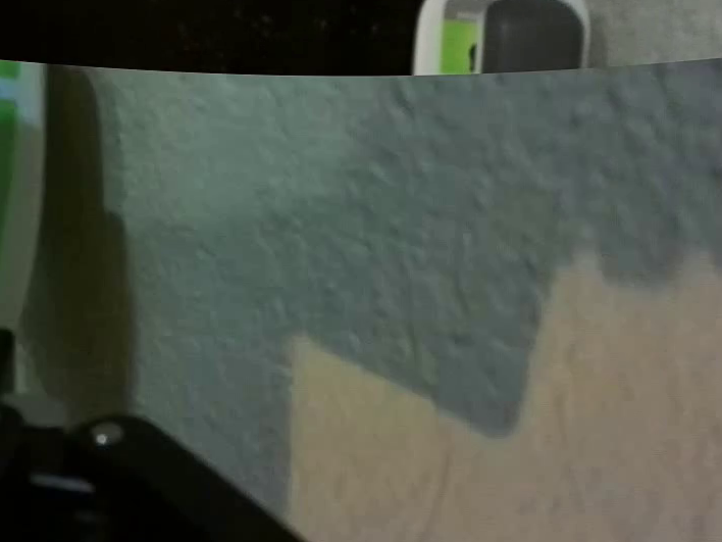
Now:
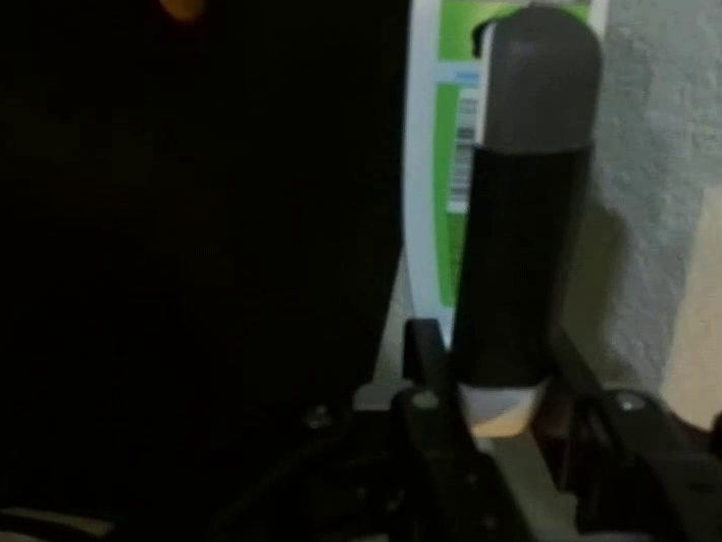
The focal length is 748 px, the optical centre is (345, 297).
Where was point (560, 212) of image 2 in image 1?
moved
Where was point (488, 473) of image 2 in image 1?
on the gripper
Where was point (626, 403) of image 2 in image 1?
on the gripper
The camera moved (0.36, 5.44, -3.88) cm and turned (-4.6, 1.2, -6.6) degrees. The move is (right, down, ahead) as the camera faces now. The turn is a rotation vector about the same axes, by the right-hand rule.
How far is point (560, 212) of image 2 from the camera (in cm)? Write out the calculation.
In image 1: it moved, so can't triangulate
Depth ≈ 12.8 cm
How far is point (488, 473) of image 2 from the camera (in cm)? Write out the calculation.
In image 1: it moves with the camera, so can't triangulate
Depth ≈ 10.1 cm
